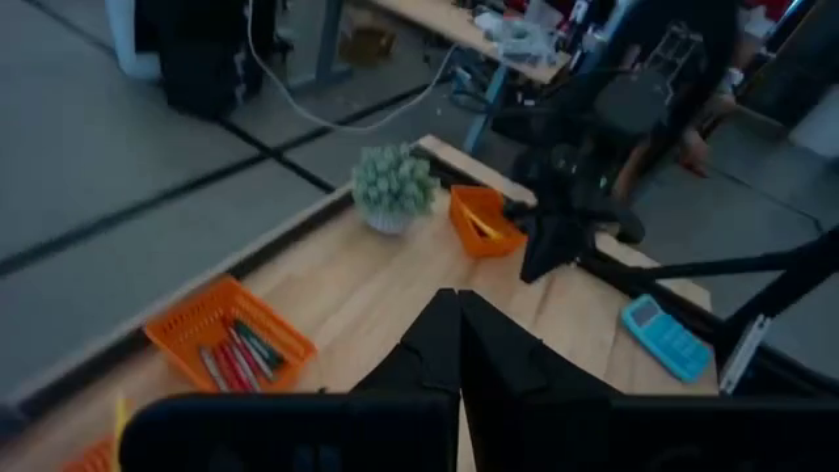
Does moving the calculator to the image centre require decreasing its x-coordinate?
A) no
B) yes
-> B
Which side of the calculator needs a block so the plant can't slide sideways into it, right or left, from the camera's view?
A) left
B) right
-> A
